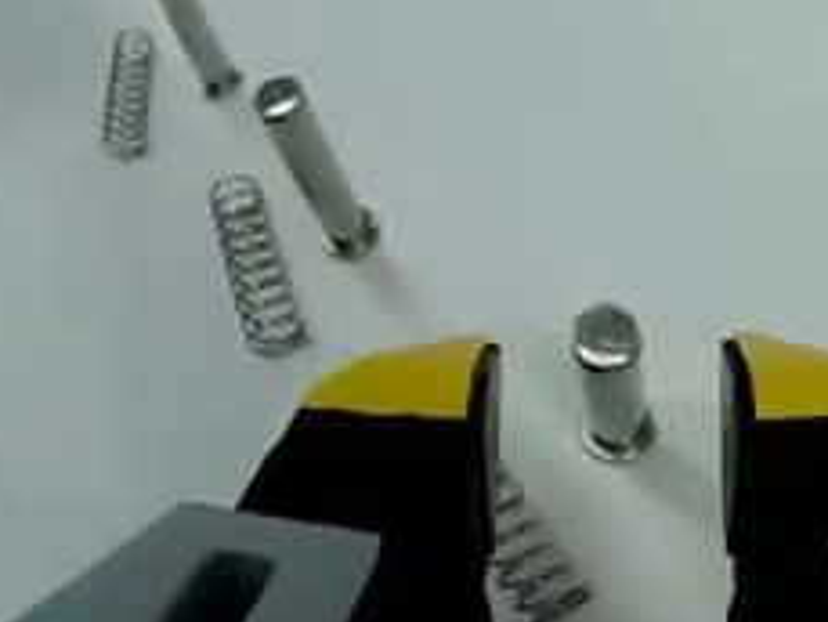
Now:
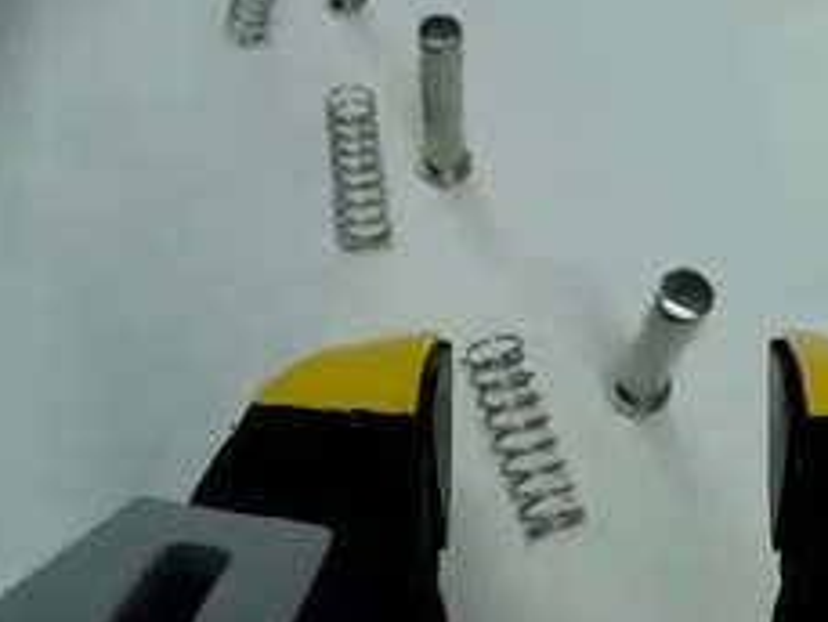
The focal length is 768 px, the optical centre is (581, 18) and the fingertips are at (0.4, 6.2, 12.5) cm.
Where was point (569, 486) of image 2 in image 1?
[562, 565]
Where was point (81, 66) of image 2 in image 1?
out of view
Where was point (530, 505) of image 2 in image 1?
[526, 594]
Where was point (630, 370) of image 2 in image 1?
[596, 416]
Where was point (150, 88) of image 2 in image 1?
[46, 233]
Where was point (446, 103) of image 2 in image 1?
[319, 169]
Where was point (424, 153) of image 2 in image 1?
[326, 228]
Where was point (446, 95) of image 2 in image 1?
[315, 162]
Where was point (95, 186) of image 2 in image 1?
[15, 349]
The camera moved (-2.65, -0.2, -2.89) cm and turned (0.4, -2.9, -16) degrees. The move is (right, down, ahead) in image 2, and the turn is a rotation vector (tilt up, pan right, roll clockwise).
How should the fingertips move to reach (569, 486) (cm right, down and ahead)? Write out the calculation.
In image 1: (562, 565)
Lens distortion: too large to triangulate
Depth by eye ~ 16.0 cm
Right of the camera ~ -0.3 cm
Down from the camera ~ 11.2 cm
From the fingertips = (right, down, depth) - fingertips = (-0.3, 11.2, 16.0) - (0.4, 6.2, 12.5) = (-0.7, 5.0, 3.5) cm
Would closing now pinch that exact spot? no
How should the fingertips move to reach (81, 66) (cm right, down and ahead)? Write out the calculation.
In image 1: out of view, so can't triangulate
Depth by eye ~ 23.7 cm
Right of the camera ~ -18.2 cm
Down from the camera ~ 1.8 cm
From the fingertips = (right, down, depth) - fingertips = (-18.2, 1.8, 23.7) - (0.4, 6.2, 12.5) = (-18.6, -4.4, 11.2) cm
Would closing now pinch that exact spot? no
